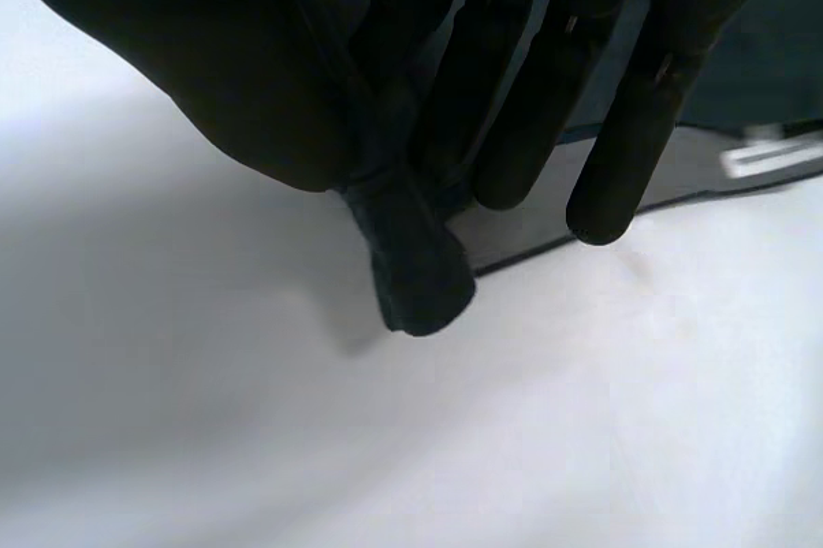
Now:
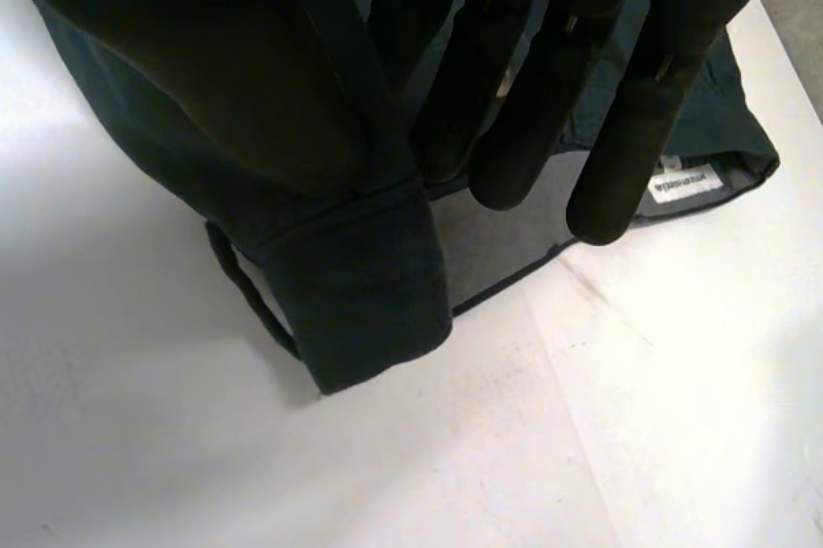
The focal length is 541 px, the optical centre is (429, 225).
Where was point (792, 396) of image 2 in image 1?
out of view
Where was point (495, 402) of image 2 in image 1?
[536, 359]
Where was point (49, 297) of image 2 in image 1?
[166, 218]
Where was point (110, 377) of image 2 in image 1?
[209, 291]
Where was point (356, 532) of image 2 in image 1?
[400, 451]
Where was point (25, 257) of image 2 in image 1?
[149, 183]
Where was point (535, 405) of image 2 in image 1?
[573, 367]
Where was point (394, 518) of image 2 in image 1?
[434, 445]
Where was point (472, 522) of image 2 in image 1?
[503, 461]
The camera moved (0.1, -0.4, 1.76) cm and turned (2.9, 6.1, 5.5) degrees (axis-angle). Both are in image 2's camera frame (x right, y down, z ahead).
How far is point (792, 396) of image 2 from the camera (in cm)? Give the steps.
In image 1: out of view, so can't triangulate
Depth by eye ~ 32.3 cm
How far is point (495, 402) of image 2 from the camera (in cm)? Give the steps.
In image 1: (536, 359)
Lens distortion: small
Without the rotation = (536, 359) rotated by (-2.9, -6.1, -5.5) degrees = (492, 378)
Disparity in y = 378 - 402 = -24 px
Pixels from centre = 378 - 225 = 153 px
Depth = (focal length * move down - pixels from centre * move ahead) / disparity = (541 * (-0.4) - 153 * 1.76) / (-24) = (-216.4 - 269.28) / (-24) = -485.68 / (-24) = 20.2 cm
